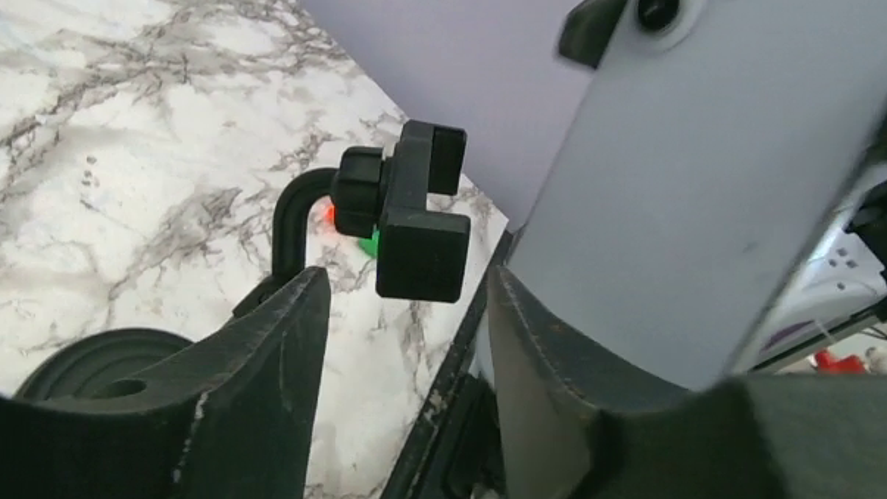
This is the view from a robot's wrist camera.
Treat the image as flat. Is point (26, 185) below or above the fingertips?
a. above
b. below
a
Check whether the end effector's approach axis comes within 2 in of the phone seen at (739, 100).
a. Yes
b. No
b
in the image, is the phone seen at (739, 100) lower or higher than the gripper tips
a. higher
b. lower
a
